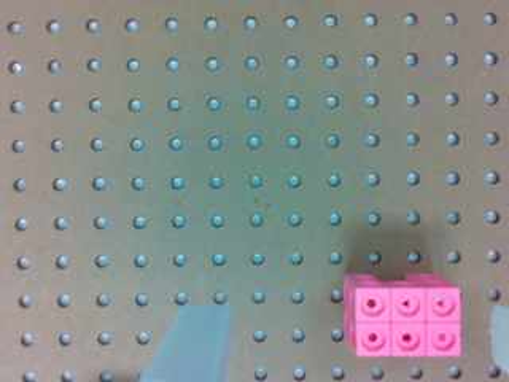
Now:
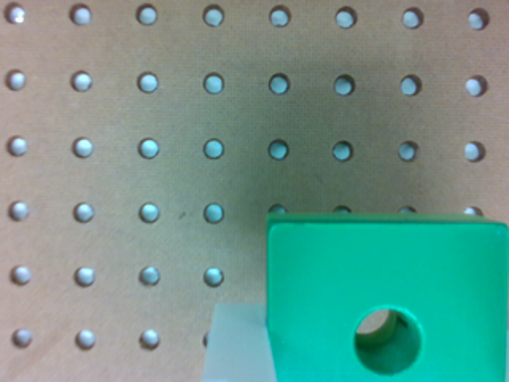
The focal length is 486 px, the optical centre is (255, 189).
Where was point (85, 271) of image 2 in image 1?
out of view
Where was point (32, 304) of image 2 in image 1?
out of view
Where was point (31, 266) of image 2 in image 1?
out of view
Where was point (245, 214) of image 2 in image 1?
out of view
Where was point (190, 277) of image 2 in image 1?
out of view
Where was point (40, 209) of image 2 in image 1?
out of view
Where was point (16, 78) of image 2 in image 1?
out of view
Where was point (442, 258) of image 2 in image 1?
out of view
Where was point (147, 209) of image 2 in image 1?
out of view
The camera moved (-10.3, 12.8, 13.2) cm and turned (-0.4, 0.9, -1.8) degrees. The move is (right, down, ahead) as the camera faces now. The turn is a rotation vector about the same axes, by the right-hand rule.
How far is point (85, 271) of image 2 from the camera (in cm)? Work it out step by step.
In image 1: out of view, so can't triangulate
Depth by eye ≈ 18.6 cm
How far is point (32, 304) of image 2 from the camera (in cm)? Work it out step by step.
In image 1: out of view, so can't triangulate
Depth by eye ≈ 18.7 cm
